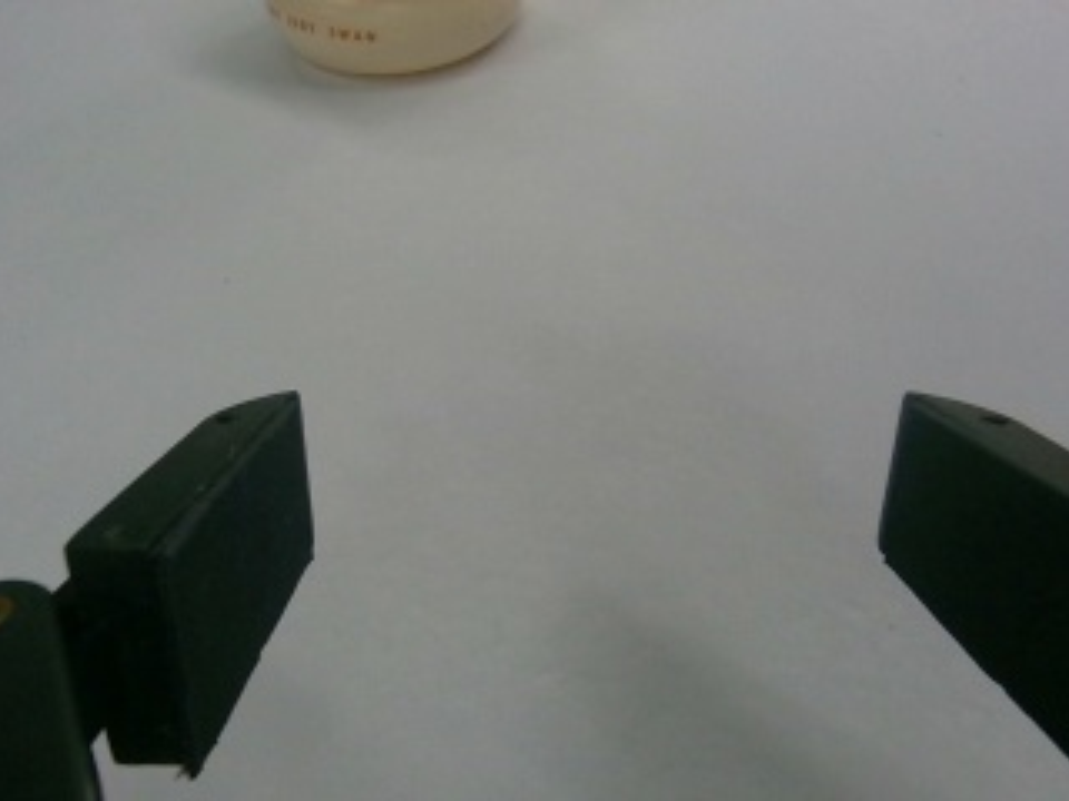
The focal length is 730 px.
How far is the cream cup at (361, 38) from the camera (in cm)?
27.3
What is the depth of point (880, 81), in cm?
26.1
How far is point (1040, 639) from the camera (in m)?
0.074
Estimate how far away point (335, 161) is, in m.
0.245
